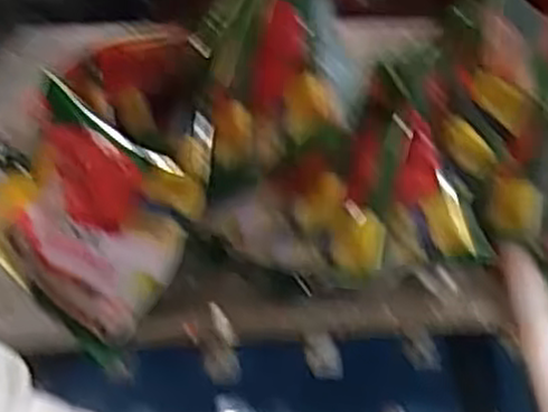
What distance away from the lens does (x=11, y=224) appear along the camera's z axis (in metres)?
0.536

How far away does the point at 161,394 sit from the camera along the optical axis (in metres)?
0.531

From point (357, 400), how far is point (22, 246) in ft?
0.738

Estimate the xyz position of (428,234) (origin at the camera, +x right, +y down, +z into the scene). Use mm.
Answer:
(89, 16, 482)

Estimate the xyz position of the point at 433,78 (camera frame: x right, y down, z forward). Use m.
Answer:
(0.091, -0.073, 0.477)

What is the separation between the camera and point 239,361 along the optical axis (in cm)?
52.6

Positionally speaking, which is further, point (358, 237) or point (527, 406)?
point (527, 406)

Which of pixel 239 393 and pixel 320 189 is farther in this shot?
pixel 239 393

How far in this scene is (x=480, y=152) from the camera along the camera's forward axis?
0.462 metres

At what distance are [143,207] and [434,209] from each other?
16.4cm

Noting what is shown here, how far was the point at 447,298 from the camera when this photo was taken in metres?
0.523

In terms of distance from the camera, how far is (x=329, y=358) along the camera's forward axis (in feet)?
1.768

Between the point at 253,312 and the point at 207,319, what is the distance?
2.9cm

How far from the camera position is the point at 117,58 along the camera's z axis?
1.722 ft

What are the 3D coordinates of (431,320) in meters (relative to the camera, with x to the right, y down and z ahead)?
(0.098, 0.071, 0.524)

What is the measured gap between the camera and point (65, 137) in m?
0.497

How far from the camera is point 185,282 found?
525mm

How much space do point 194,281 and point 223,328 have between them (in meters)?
0.033

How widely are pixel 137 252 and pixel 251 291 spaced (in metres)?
0.076

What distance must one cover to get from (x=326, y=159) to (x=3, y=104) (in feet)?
0.856

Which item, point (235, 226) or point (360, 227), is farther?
point (235, 226)
